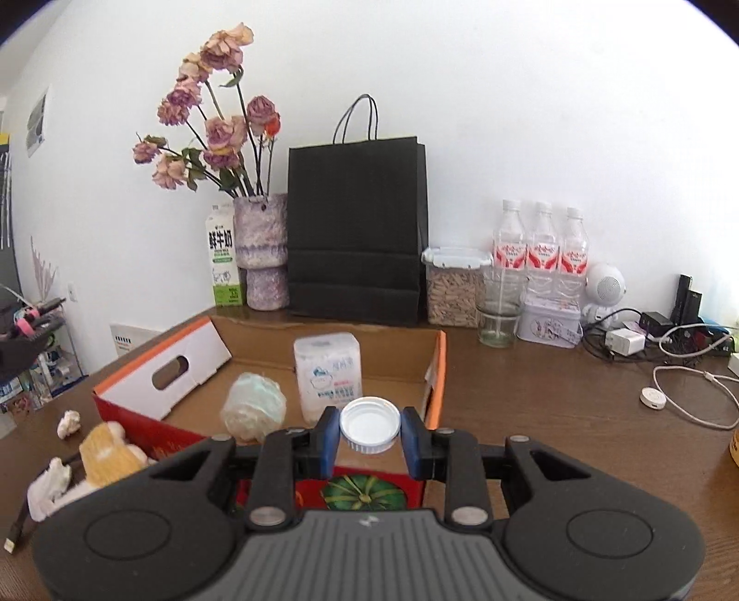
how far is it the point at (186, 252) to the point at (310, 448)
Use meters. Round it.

0.94m

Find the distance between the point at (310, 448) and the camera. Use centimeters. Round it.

10cm

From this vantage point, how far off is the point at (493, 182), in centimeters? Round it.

57cm

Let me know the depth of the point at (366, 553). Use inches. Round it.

2in

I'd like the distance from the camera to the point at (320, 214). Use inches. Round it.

23in

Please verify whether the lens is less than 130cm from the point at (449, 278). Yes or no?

yes

